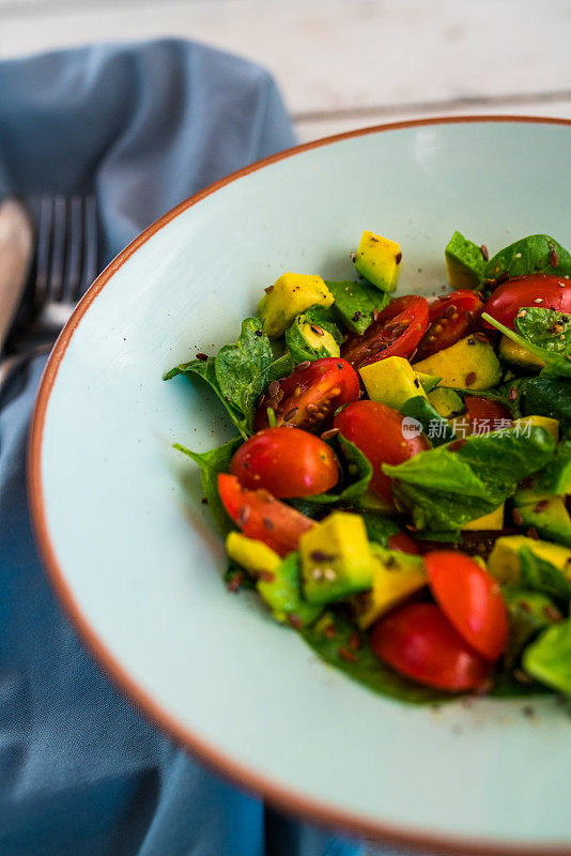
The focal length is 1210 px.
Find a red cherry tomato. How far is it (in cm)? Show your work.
Position in the image: (428, 648)
Opposite edges: (380, 621), (483, 681)
Apparent size = √((483 - 380)² + (681 - 621)²) = 119 px
Physical size ≈ 2.8 cm
Distance = focal length · physical size / apparent size = 1210 · 2.8 / 119 = 28.5 cm
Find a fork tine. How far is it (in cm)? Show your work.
Position in the image: (43, 250)
Opposite edges: (40, 308), (47, 196)
Apparent size = √((47 - 40)² + (308 - 196)²) = 112 px
Physical size ≈ 4.3 cm
Distance = focal length · physical size / apparent size = 1210 · 4.3 / 112 = 46.5 cm
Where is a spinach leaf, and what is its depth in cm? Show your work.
Position in the image: (466, 476)
Opposite edges: (402, 502), (552, 442)
Apparent size = √((552 - 402)² + (502 - 442)²) = 162 px
Physical size ≈ 4.2 cm
Distance = focal length · physical size / apparent size = 1210 · 4.2 / 162 = 31.4 cm
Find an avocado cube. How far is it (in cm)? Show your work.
Position in the image: (336, 559)
Opposite edges: (325, 602), (348, 511)
Apparent size = √((348 - 325)² + (602 - 511)²) = 94 px
Physical size ≈ 2.2 cm
Distance = focal length · physical size / apparent size = 1210 · 2.2 / 94 = 28.3 cm
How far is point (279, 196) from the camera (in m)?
0.38
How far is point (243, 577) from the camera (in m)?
0.30
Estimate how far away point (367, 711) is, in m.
0.28
